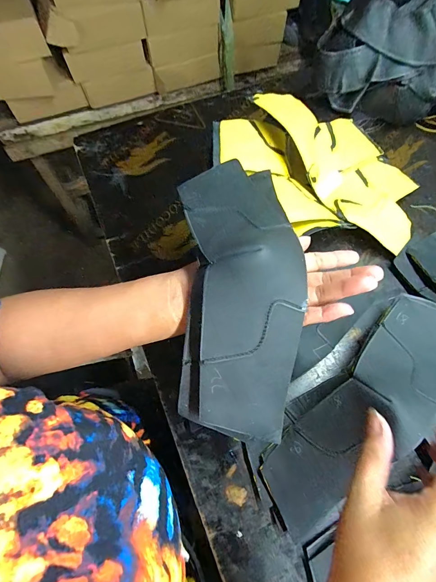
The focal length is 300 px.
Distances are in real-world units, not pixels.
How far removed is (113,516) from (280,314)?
0.212 m

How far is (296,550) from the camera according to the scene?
284 millimetres

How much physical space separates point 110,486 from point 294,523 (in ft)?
0.633

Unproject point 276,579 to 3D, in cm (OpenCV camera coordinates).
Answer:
(5.9, 28.6, 27.4)

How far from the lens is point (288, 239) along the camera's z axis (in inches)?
9.74

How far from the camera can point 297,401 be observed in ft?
1.100

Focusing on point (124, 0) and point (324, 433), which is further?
point (124, 0)

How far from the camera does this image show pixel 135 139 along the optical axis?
53.3cm

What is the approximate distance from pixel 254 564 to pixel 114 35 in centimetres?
109.7

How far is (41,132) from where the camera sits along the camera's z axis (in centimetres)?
96.7

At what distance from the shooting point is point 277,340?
0.811ft

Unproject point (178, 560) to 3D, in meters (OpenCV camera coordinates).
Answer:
(-0.036, 0.255, 0.267)

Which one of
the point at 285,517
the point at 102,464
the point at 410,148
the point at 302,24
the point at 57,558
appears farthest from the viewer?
the point at 302,24

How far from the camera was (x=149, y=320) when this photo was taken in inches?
10.22

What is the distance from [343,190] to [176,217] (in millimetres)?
251

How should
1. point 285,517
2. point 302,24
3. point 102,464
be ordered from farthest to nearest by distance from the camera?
point 302,24 → point 285,517 → point 102,464

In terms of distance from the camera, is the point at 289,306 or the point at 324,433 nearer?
the point at 289,306

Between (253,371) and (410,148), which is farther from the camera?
(410,148)

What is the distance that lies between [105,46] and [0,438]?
97.3cm

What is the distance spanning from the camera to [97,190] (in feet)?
1.648

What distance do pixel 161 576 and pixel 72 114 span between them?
1.100 m

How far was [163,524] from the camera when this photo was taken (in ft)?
0.895

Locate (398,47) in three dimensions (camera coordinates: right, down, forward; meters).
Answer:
(0.267, -0.354, 0.460)
